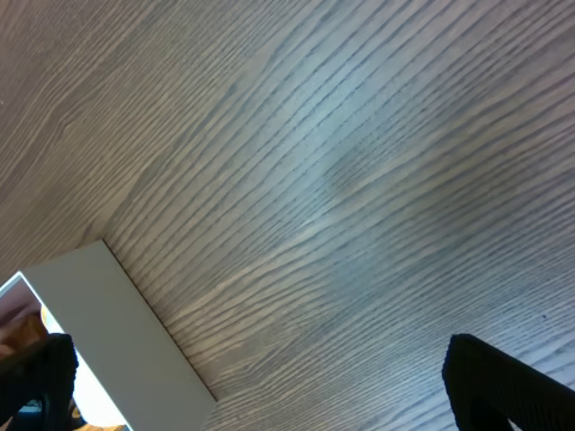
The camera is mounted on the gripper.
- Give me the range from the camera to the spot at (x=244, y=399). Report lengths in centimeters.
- 35.4 centimeters
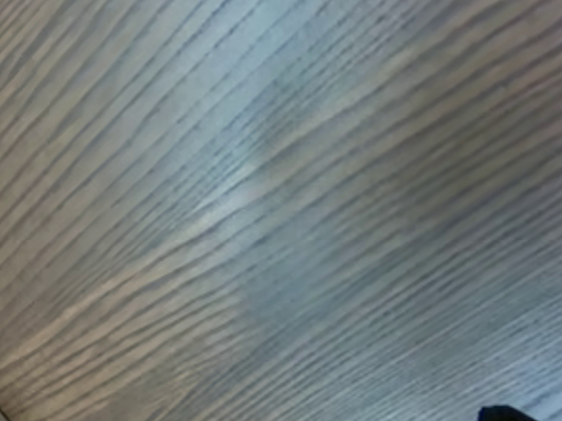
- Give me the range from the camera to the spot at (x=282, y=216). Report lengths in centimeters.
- 29.7 centimeters
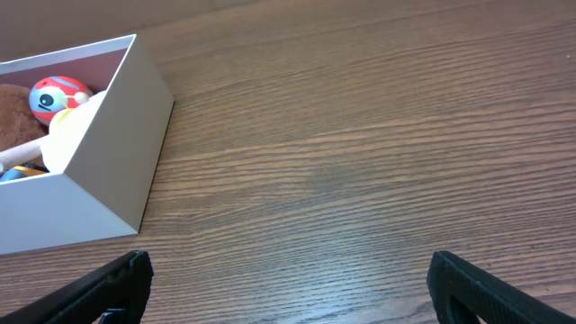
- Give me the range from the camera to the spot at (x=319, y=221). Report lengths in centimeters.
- 23.6 centimeters
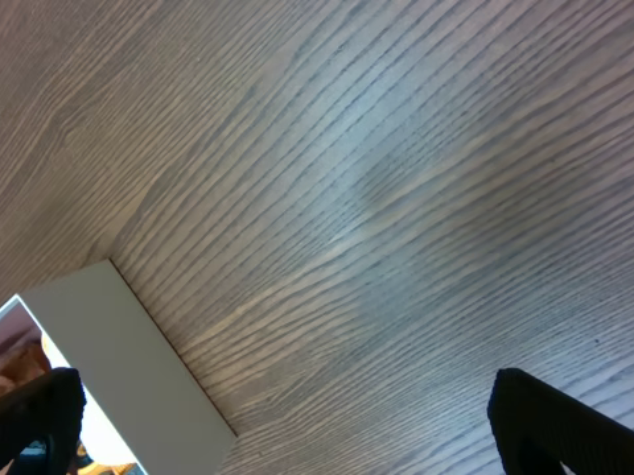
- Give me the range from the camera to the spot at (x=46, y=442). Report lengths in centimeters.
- 7.9 centimeters
